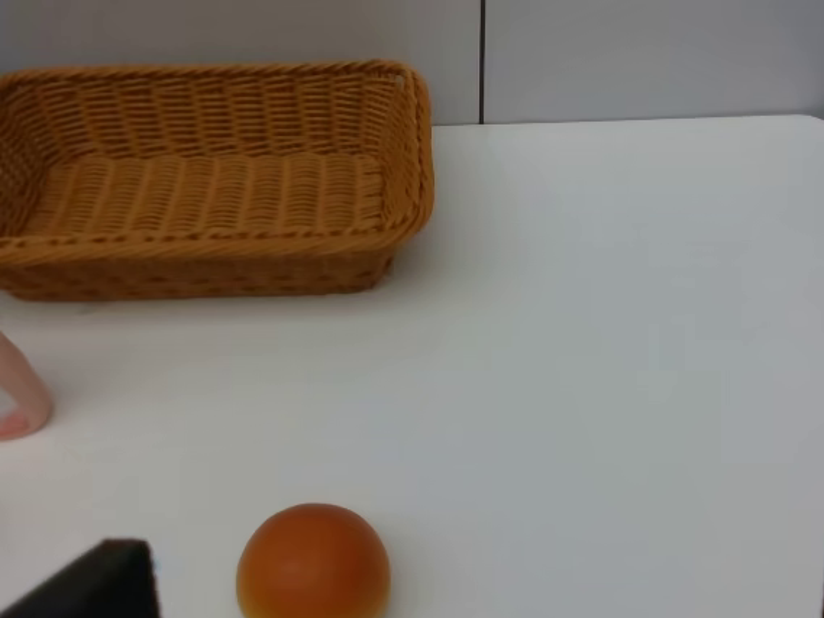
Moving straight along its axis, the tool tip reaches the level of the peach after 20.3 cm.
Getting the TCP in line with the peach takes 6.5 cm to the left and 15.3 cm down.
